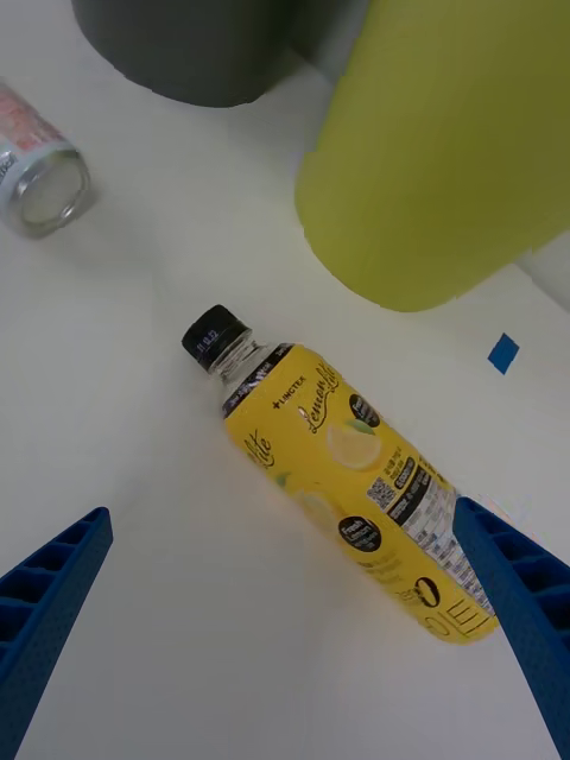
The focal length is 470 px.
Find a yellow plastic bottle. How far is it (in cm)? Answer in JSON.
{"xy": [356, 487], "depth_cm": 21.4}
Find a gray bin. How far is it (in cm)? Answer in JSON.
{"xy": [190, 48], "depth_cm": 30.5}
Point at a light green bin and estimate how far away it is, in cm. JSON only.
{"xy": [438, 166], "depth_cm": 23.7}
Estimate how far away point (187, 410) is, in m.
0.258
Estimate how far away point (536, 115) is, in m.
0.197
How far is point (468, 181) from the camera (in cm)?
23.6
